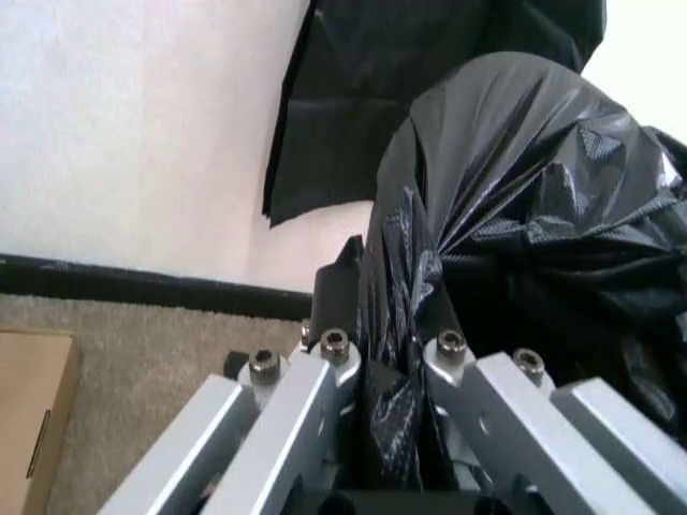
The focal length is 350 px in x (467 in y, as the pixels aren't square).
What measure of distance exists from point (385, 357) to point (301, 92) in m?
0.251

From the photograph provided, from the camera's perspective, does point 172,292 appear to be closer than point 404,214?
No

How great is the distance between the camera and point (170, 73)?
0.325 meters

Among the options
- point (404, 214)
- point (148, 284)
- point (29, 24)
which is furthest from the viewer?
point (148, 284)

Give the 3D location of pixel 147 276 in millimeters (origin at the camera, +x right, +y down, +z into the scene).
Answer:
(-262, 17, 467)

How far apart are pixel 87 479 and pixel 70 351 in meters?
0.108

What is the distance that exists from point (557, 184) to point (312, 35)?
0.214 meters

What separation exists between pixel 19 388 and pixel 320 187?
34.6 centimetres

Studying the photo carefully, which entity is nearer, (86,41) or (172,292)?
(86,41)

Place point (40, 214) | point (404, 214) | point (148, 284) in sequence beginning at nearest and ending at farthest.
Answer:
1. point (404, 214)
2. point (40, 214)
3. point (148, 284)

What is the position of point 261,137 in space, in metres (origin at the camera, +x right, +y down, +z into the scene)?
(-0.089, -0.101, 0.386)

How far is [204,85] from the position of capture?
33.7cm

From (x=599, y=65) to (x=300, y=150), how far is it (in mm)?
371

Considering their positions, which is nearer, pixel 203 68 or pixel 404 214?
pixel 404 214

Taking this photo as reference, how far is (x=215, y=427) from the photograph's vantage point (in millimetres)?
67

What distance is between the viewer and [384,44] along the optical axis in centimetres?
32.9

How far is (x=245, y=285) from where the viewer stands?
0.522 m

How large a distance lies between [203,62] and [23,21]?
0.445ft

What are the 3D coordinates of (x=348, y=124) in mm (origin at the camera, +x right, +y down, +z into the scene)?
(7, -106, 366)

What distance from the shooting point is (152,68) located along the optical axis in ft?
1.043

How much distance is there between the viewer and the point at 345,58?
1.020 ft

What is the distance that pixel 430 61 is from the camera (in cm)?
36.5

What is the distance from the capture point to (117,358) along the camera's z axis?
449 mm
